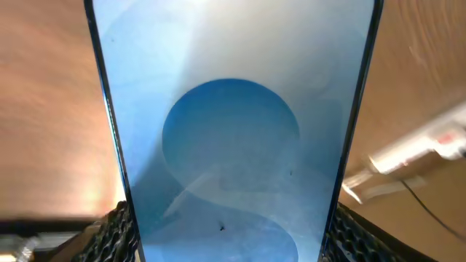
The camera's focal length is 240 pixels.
Question: To center the phone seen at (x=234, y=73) on the gripper's axis, what sideways and vertical motion is required, in cm? Roughly is fine. Reply in plain English.
Answer: 0 centimeters to the right and 6 centimeters up, then it's aligned.

